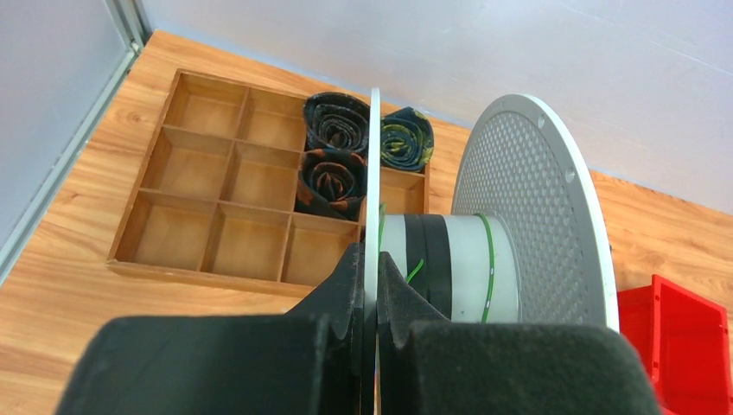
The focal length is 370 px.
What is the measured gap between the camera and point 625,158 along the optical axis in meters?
0.62

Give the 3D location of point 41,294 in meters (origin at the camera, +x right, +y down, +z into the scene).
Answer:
(-0.349, 0.088, 0.389)

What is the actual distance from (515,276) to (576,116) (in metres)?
0.51

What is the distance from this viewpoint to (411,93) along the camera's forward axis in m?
0.58

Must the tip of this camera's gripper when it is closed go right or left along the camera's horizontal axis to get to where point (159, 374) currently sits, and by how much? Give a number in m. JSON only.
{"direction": "left", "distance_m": 0.017}

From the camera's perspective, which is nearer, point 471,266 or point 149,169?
point 471,266

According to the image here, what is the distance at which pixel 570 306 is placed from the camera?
0.372 ft

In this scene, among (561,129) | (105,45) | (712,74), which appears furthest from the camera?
(105,45)

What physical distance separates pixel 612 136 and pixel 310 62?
0.48 m

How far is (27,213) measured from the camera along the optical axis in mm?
426

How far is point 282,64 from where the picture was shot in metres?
0.57

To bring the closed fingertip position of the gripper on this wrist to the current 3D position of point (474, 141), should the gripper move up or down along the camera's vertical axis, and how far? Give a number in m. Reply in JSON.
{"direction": "up", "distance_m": 0.058}

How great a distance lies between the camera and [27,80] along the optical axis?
0.40m

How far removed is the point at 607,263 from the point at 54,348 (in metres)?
0.49

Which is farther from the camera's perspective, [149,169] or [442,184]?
[442,184]

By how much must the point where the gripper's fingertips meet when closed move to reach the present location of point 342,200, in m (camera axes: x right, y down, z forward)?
(-0.036, -0.032, 0.300)

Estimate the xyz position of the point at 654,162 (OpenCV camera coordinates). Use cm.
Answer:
(47.3, -8.3, 62.0)

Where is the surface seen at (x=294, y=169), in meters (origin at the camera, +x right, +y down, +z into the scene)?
(-0.106, -0.056, 0.504)

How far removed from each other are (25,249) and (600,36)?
694mm

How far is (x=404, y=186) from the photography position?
53.3cm

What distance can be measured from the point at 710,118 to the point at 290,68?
0.61 metres

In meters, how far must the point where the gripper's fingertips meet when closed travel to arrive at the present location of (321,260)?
0.33

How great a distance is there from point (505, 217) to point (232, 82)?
43.9 centimetres

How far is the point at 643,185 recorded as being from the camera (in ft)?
2.23

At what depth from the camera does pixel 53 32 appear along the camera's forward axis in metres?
0.42

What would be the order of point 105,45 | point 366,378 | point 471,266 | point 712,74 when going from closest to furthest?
point 366,378, point 471,266, point 712,74, point 105,45

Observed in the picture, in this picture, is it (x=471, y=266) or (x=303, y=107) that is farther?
(x=303, y=107)
